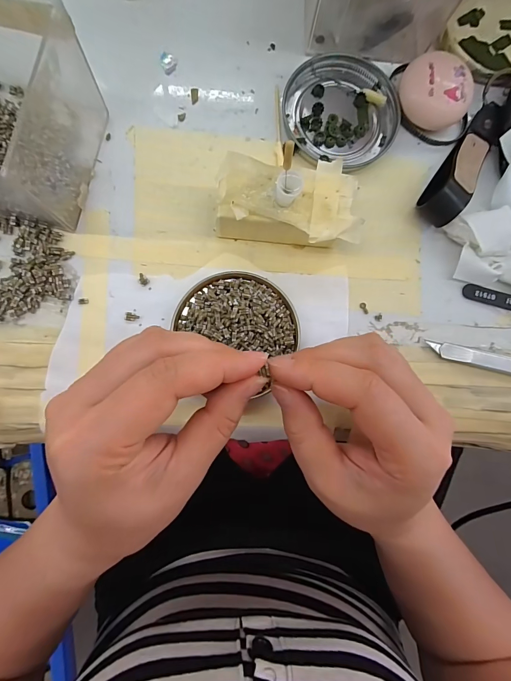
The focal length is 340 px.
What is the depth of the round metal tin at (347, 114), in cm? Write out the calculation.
Opposite edges: (281, 113), (401, 113)
Physical size ≈ 8.3 cm
Size in the image = 401 − 281 = 120 px
Depth = focal length × physical size / size in the image = 340 × 8.3 / 120 = 23.5 cm
